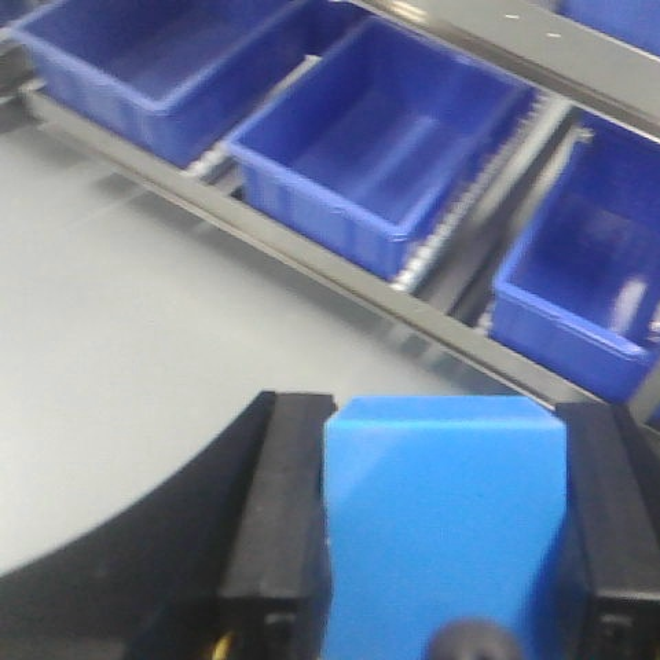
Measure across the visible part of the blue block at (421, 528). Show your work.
Actual size ≈ 3.2 cm
Opposite edges: (329, 528), (560, 528)
Apparent size = 560 - 329 = 231 px
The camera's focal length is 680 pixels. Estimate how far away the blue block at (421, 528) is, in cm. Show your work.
Depth = focal length * actual size / apparent size = 680 * 3.2 / 231 = 9.4 cm
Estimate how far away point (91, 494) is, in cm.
99.8
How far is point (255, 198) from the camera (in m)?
1.238
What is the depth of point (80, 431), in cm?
100.5
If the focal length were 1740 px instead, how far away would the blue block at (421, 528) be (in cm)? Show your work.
Depth = focal length * actual size / apparent size = 1740 * 3.2 / 231 = 24.1 cm
